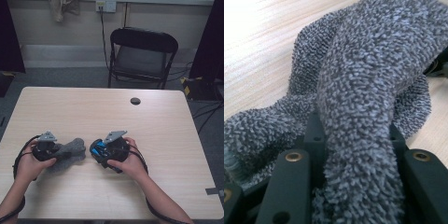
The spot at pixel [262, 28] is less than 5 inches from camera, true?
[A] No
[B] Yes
A
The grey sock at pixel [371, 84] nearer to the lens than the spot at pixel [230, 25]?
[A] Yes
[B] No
A
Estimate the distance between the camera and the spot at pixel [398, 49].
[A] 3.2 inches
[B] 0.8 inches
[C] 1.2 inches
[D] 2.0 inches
A
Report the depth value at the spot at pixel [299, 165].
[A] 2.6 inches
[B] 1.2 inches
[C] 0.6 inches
A
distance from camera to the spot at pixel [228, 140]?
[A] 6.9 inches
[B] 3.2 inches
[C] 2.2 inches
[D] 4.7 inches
B
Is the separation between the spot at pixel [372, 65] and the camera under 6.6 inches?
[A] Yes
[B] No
A
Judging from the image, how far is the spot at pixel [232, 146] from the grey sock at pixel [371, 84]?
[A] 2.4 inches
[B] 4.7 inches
A
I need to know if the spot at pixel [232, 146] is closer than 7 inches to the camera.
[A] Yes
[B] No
A
